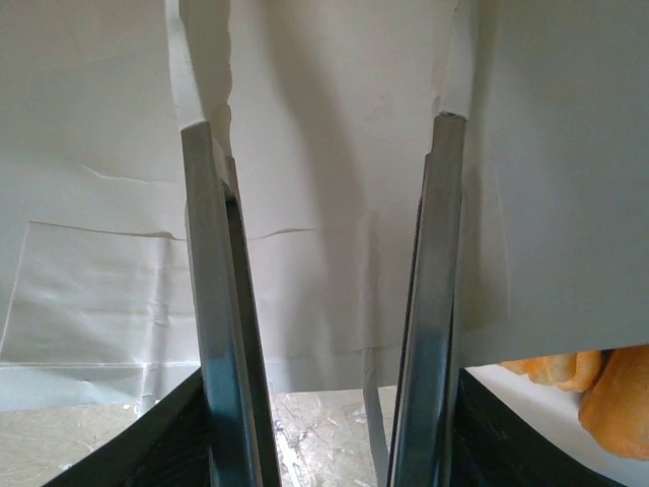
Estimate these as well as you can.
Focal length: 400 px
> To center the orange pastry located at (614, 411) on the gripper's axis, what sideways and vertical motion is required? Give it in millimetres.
Right by 130 mm, down by 79 mm.
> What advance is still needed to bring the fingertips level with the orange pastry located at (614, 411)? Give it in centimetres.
About 5.6 cm.
